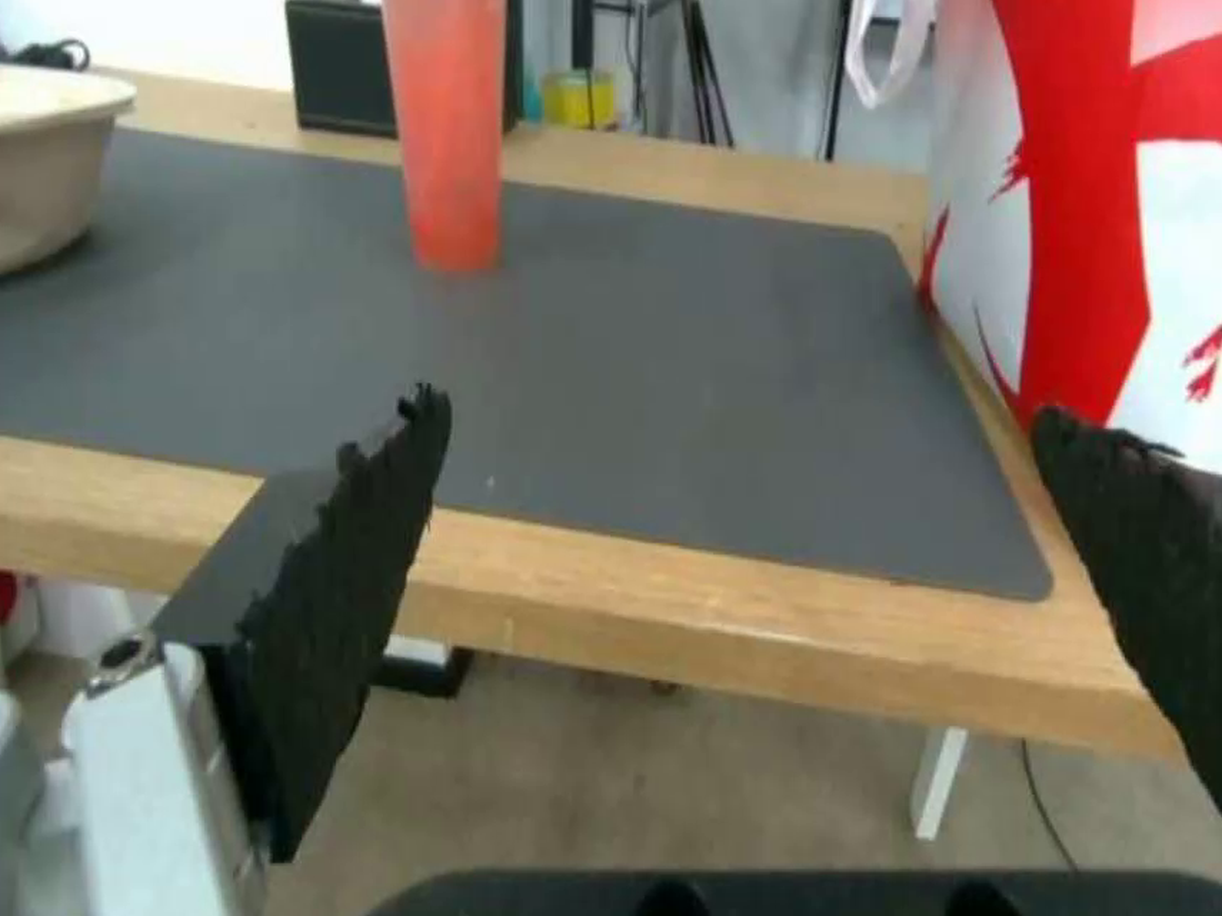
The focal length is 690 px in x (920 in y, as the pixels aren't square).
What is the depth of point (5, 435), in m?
0.307
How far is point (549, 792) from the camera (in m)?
1.120
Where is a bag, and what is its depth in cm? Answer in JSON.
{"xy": [1144, 250], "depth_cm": 24.1}
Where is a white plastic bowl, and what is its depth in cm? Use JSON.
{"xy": [52, 115], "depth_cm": 37.1}
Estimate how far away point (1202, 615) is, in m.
0.087
